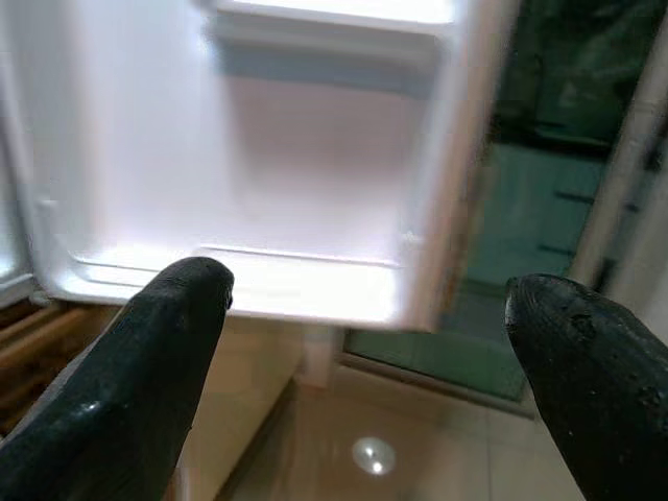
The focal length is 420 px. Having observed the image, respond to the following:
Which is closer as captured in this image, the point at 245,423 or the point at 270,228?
the point at 270,228

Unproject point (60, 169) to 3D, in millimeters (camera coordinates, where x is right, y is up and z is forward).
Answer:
(-240, 67, 368)

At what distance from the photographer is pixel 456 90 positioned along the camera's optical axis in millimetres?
329

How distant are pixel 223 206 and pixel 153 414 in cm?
35.3

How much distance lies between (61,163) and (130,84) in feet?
0.304

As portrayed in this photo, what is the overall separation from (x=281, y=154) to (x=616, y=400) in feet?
1.129

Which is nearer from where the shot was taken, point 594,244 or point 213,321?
point 213,321

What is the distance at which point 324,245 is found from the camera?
40.4 cm

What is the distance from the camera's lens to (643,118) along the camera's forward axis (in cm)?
83.5

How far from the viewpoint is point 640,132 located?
0.846 meters

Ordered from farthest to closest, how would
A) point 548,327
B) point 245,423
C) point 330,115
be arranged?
point 245,423
point 330,115
point 548,327

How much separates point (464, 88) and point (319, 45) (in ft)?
0.388

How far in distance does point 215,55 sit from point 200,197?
0.415 ft

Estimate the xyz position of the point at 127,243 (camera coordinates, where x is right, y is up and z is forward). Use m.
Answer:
(-0.192, 0.002, 0.392)

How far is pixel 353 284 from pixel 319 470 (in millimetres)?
726

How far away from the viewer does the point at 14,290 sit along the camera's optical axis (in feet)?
1.451

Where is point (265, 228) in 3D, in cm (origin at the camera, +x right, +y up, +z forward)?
(-6.6, 1.7, 40.5)

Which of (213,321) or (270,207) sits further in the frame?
(270,207)

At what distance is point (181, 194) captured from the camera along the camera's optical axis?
401 mm

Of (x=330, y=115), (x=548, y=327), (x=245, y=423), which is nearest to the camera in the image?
(x=548, y=327)

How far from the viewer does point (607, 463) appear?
2.68 inches

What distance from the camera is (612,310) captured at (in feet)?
0.241

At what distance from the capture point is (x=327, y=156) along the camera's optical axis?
37.6 cm
